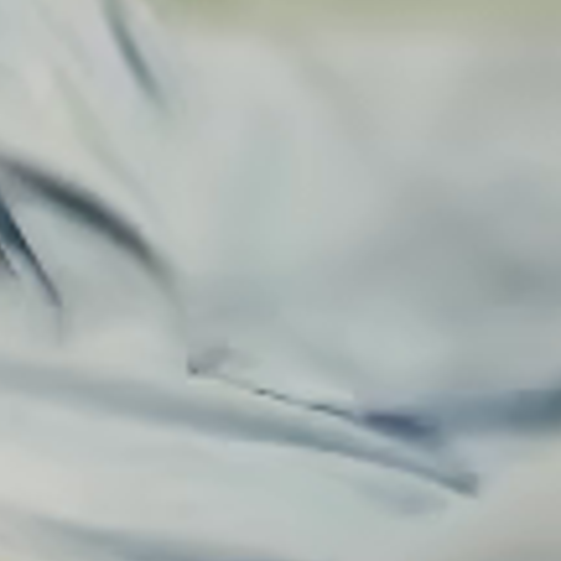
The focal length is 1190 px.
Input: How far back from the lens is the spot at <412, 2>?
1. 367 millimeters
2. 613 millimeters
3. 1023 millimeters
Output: 1. 367 millimeters
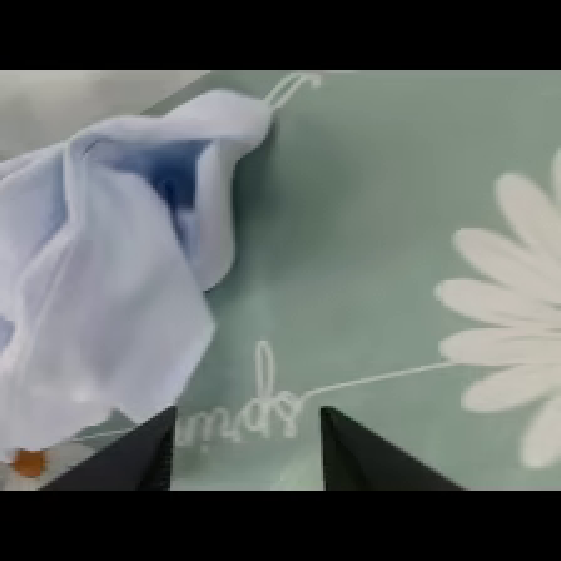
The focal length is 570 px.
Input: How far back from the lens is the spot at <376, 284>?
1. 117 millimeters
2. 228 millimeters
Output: 2. 228 millimeters
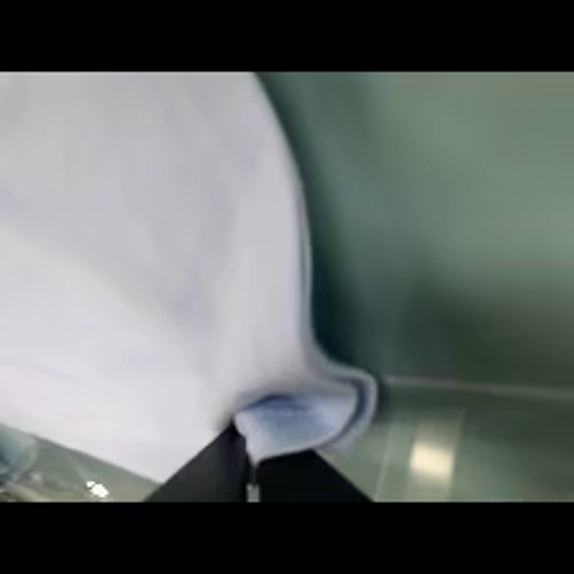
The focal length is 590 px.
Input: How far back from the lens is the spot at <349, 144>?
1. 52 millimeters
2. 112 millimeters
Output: 2. 112 millimeters
